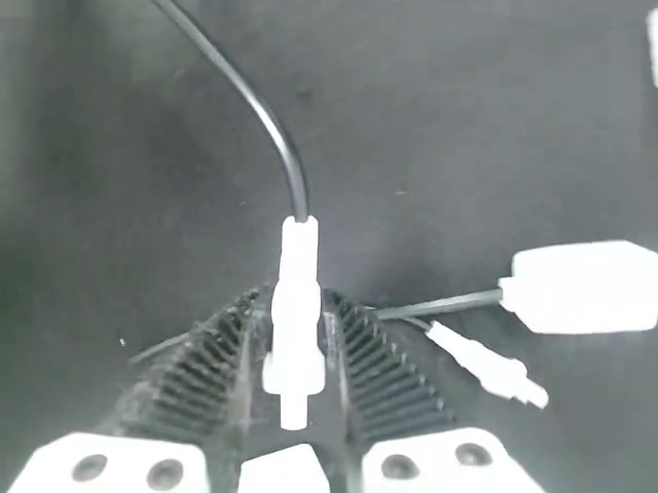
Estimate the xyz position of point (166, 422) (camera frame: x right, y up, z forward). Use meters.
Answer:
(-0.028, -0.033, 0.084)

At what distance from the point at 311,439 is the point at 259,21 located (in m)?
0.176

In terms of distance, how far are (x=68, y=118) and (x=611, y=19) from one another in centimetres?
20.1

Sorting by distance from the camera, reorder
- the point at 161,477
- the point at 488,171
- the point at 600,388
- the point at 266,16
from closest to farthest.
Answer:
the point at 161,477
the point at 266,16
the point at 488,171
the point at 600,388

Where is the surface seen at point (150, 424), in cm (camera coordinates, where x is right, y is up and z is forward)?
(-3.0, -3.3, 8.3)

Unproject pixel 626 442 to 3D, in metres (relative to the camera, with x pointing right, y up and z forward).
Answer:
(0.147, -0.098, 0.225)

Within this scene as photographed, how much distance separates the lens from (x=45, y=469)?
7.1 cm

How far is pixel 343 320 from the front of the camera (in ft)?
0.383

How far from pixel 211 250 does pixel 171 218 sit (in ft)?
0.064

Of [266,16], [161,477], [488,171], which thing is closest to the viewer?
[161,477]

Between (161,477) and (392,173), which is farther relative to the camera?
(392,173)

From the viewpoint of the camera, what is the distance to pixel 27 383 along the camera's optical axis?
196mm

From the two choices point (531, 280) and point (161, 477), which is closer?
point (161, 477)

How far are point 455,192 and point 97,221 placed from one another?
14.0cm

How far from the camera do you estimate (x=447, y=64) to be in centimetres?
17.2

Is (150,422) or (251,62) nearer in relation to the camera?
(150,422)

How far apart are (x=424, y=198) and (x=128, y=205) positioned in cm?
11.5

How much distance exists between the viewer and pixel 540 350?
8.19 inches

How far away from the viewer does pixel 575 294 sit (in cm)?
18.0

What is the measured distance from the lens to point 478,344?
19.3 centimetres

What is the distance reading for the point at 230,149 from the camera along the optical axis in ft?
0.574

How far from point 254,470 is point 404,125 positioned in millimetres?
160

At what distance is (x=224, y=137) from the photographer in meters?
0.174
